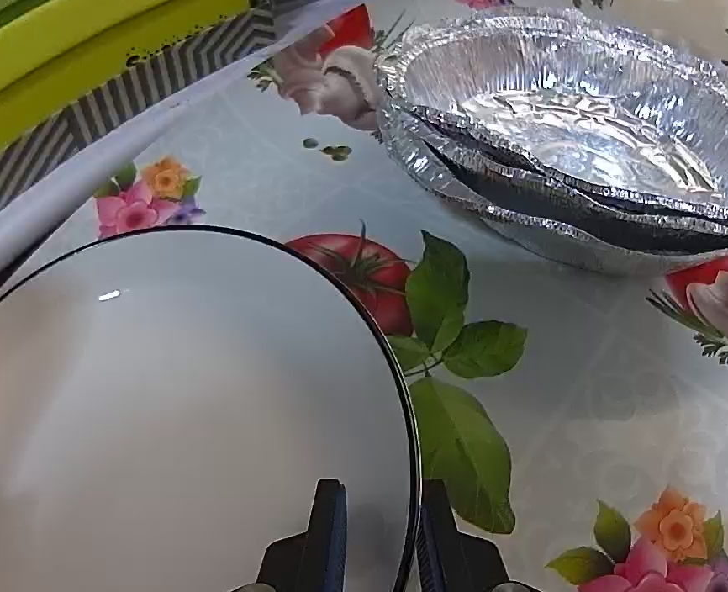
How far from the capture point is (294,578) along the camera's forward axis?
0.257 feet

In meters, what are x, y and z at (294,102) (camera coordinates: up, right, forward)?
(0.100, -0.035, 0.253)

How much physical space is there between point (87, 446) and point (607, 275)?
0.19 m

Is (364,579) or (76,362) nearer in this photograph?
(364,579)

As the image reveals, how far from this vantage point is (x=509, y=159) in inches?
5.22

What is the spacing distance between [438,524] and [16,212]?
299mm

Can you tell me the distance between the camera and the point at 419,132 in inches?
6.34

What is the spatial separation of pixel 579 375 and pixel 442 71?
0.15m

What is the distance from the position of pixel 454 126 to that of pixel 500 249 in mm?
60

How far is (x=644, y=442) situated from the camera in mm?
134

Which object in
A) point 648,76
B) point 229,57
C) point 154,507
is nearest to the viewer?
point 154,507

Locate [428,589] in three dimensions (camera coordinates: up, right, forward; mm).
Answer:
(-53, 12, 83)

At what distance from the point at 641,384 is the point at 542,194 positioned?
0.07m

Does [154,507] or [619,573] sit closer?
[619,573]

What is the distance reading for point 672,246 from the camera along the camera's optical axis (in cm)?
12.4

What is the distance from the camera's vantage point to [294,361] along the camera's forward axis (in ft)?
0.49

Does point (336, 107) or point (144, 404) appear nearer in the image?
point (144, 404)

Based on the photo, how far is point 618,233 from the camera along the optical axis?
0.415 ft

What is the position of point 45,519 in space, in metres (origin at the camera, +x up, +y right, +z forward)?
(-0.068, -0.104, 0.132)

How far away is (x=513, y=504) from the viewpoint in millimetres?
128

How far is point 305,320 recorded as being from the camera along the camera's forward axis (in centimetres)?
14.9

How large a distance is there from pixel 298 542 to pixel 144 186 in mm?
192

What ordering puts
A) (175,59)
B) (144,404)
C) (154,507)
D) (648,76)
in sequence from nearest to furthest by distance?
(154,507)
(144,404)
(648,76)
(175,59)
